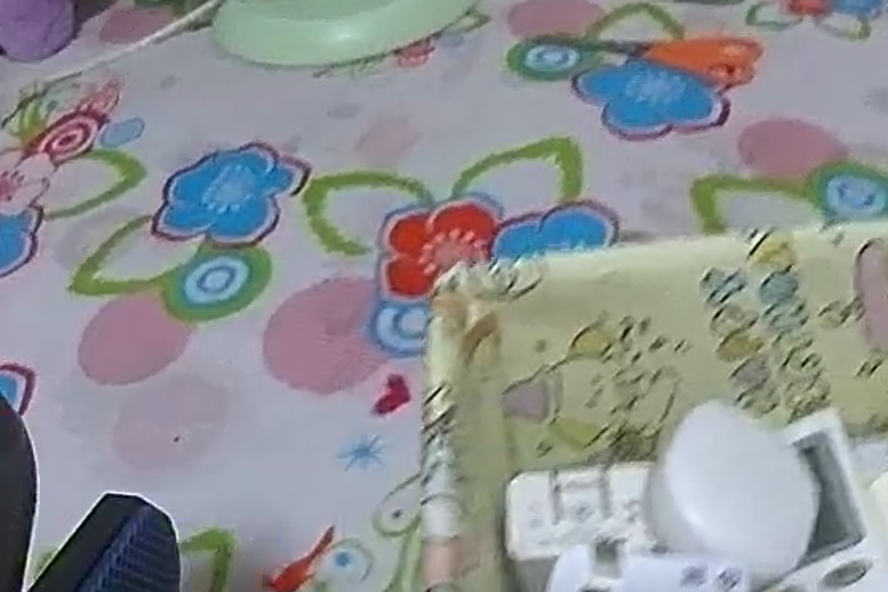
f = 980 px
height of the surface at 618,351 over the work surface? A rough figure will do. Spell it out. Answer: Three inches
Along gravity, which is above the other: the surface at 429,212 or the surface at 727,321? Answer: The surface at 727,321
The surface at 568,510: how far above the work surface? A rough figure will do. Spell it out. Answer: Two inches
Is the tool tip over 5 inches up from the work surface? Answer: Yes
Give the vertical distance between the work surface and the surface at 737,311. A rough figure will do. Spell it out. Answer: Three inches
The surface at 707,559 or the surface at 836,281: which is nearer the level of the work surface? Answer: The surface at 707,559
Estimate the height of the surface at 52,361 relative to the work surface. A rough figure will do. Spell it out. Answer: Zero inches
